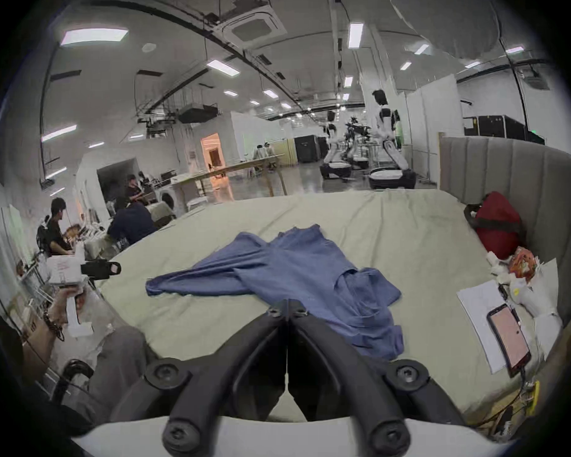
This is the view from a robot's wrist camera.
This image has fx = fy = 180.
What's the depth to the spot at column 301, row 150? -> Roughly 7.809 m.
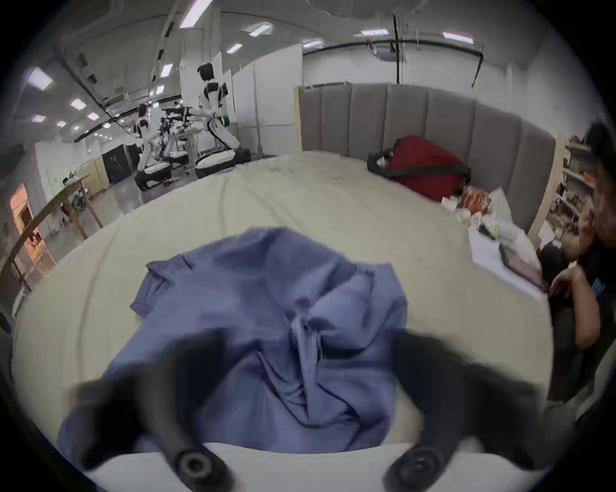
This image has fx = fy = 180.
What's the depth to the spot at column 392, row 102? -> Roughly 0.474 m.
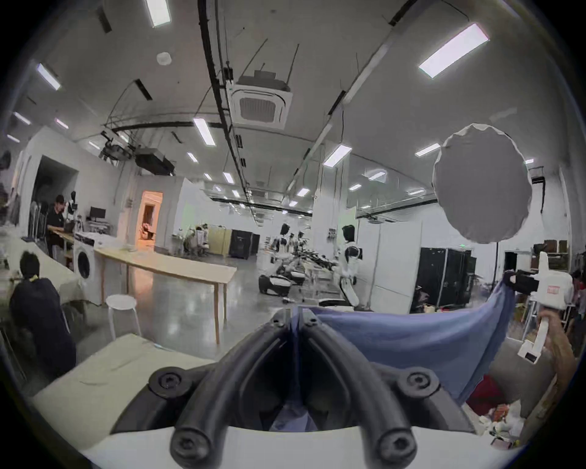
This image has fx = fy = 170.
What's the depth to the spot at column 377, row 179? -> Roughly 7.568 m.
